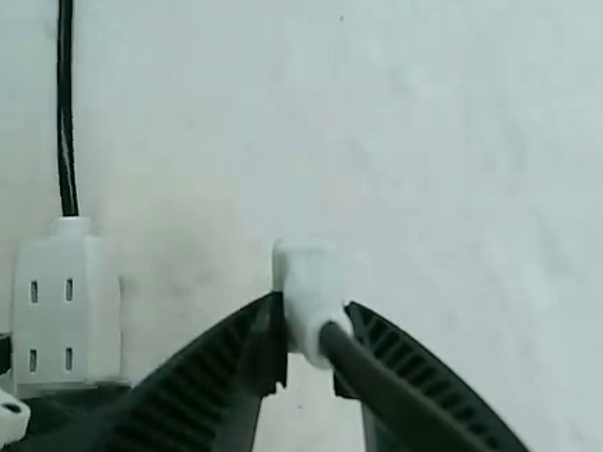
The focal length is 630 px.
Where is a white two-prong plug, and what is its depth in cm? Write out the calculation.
Position in the image: (306, 281)
Opposite edges: (283, 309), (343, 296)
Apparent size = √((343 − 283)² + (309 − 296)²) = 61 px
Physical size ≈ 1.3 cm
Distance = focal length × physical size / apparent size = 630 × 1.3 / 61 = 13.4 cm
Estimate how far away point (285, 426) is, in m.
0.210
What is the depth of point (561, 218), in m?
0.209
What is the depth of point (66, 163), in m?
0.232
